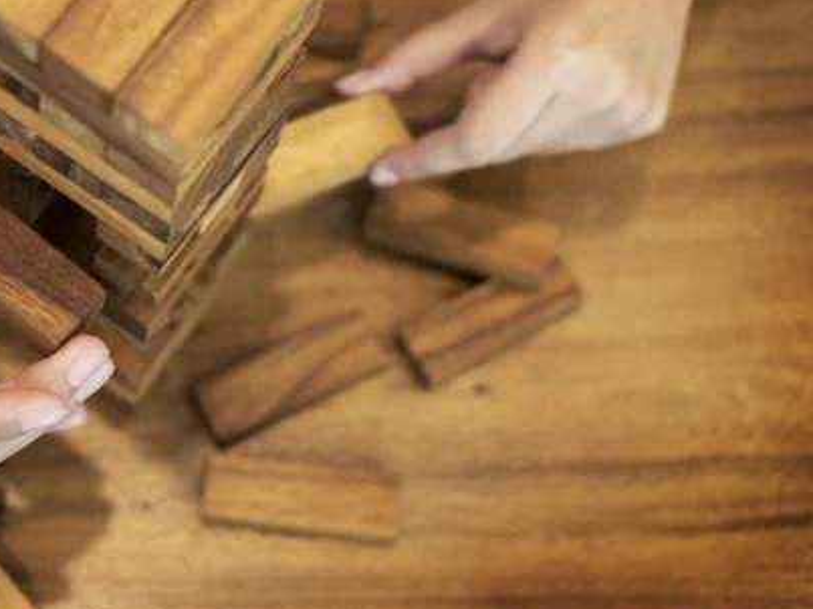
> What's the depth to the light tan wooden block at <301, 499>?
Looks like 62.5 centimeters.
> How much is the distance from the light tan wooden block at <301, 499> to the wooden block lying flat at <226, 37>?
It's about 21.6 centimeters.
> will need to grip the light tan wooden block at <301, 499>, how wide is it
The light tan wooden block at <301, 499>: about 2.5 centimeters.
> How long is the light tan wooden block at <301, 499>, measured along its longest visible side?
That's around 7.1 centimeters.
